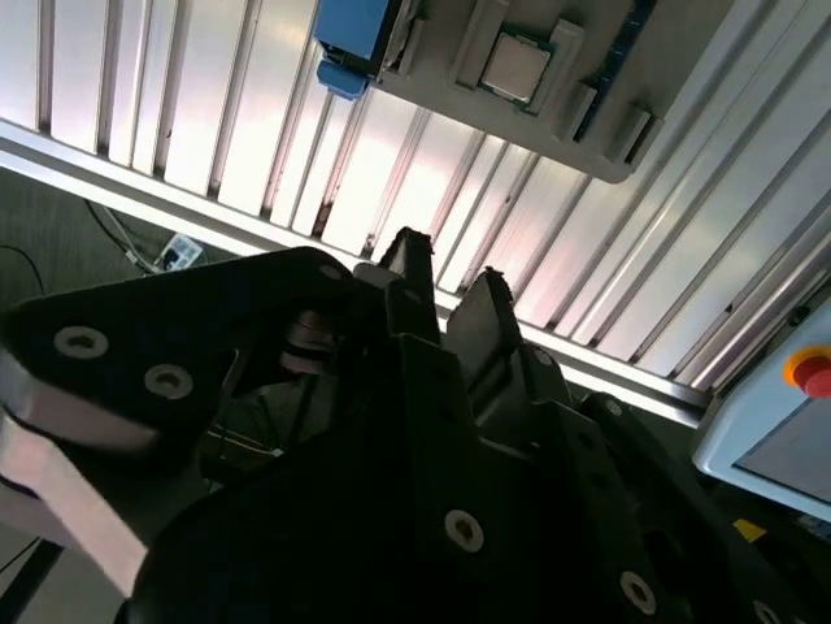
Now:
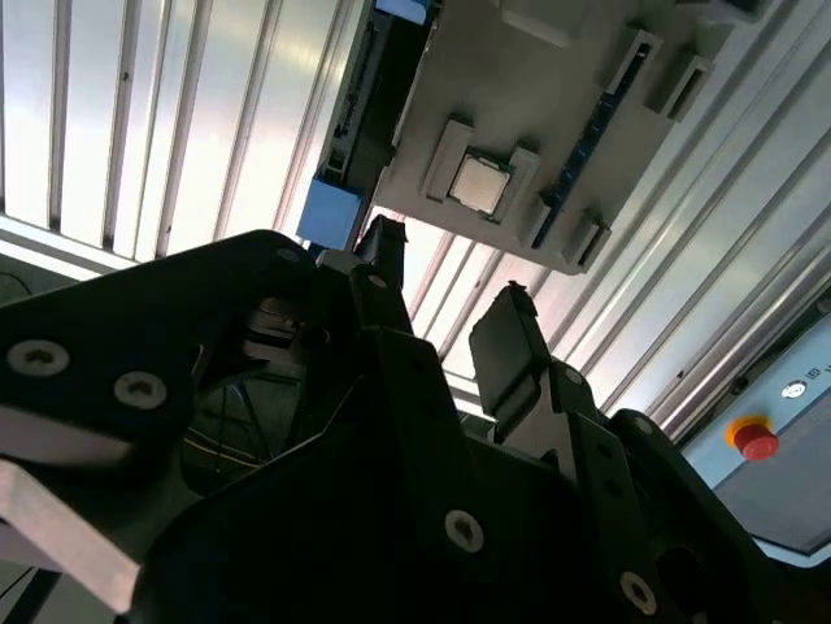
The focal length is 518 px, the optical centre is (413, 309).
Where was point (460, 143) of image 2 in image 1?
[494, 17]
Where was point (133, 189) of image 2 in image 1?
[130, 83]
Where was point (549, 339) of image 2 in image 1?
[587, 264]
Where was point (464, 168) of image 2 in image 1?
[498, 48]
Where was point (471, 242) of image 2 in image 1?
[504, 142]
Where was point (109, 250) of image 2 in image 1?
[104, 157]
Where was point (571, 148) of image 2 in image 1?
[620, 24]
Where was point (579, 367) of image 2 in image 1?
[619, 296]
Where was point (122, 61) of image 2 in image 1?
out of view
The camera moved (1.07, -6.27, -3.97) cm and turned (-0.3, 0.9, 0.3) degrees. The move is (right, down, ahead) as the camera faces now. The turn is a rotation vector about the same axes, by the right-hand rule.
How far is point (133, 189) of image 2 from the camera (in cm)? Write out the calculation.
Match in image 1: (130, 83)
Lens distortion: small
Corrected for the turn = (130, 83) rotated by (0.3, -0.9, -0.3) degrees = (117, 79)
Parallax in y = 79 - 189 = -110 px
Pixels from centre = 79 - 309 = -230 px
Depth = (focal length · move down - pixels from centre · move ahead) / parallax = (518 · (-6.27) - (-230) · (-3.97)) / (-110) = (-3247.86 - 913.1) / (-110) = -4160.96 / (-110) = 37.8 cm
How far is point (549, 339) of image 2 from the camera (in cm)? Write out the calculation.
Match in image 1: (587, 264)
Lens distortion: small
Corrected for the turn = (587, 264) rotated by (0.3, -0.9, -0.3) degrees = (578, 261)
Parallax in y = 261 - 339 = -78 px
Pixels from centre = 261 - 309 = -48 px
Depth = (focal length · move down - pixels from centre · move ahead) / parallax = (518 · (-6.27) - (-48) · (-3.97)) / (-78) = (-3247.86 - 190.56) / (-78) = -3438.42 / (-78) = 44.1 cm
